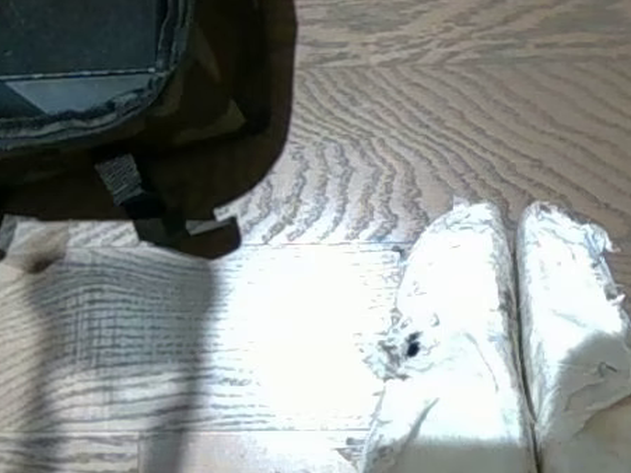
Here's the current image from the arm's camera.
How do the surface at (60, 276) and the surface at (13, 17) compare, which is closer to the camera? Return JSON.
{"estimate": "surface at (13, 17)"}
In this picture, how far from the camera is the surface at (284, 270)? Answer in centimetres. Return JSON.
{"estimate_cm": 66.7}
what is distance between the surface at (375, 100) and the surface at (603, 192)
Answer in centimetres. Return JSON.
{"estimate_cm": 18.1}
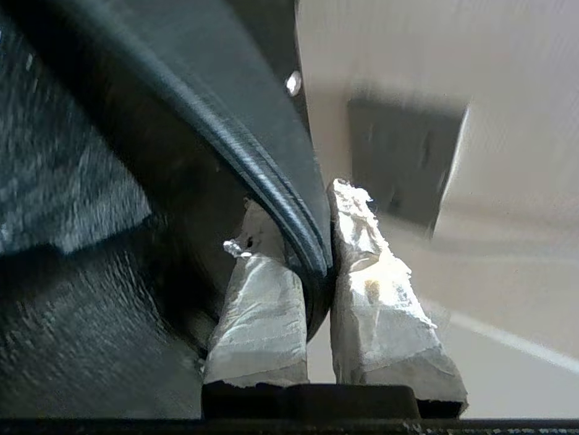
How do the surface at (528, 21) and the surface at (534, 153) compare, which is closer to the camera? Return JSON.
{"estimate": "surface at (528, 21)"}
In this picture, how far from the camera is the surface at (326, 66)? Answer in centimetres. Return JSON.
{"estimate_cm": 32.2}
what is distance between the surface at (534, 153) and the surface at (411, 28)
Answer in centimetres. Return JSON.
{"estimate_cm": 13.8}
